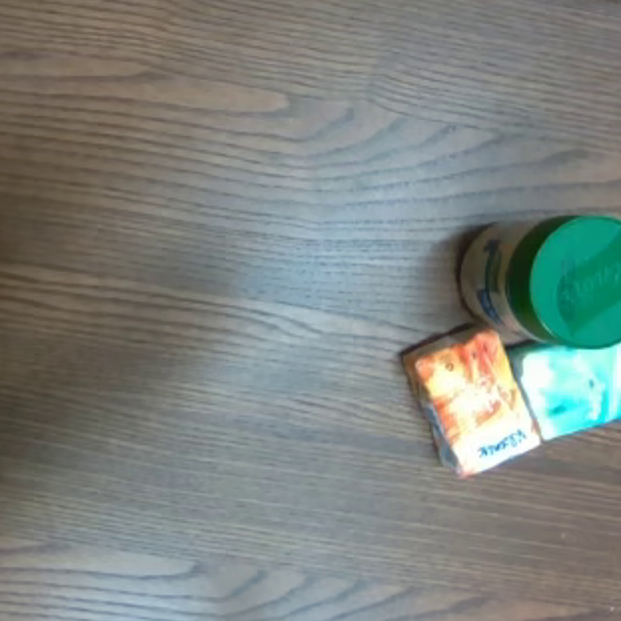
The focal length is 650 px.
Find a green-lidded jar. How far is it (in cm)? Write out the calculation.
Pixel: (560, 274)
Edge pixels: (559, 216), (559, 342)
Size in the image = 342 - 216 = 126 px
Physical size ≈ 6.1 cm
Depth = focal length * physical size / size in the image = 650 * 6.1 / 126 = 31.5 cm
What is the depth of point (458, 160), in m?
0.388
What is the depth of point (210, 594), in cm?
39.5
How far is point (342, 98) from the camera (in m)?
0.383
